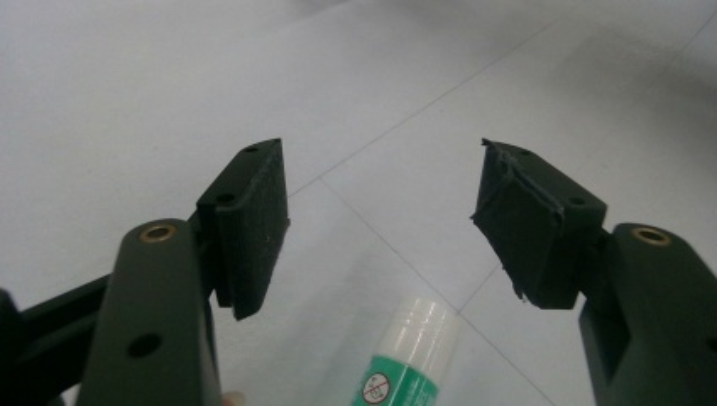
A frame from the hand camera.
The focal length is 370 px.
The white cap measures 2.3cm across.
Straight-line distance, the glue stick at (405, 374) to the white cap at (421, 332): 1.6cm.
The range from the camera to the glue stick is 11.9cm.
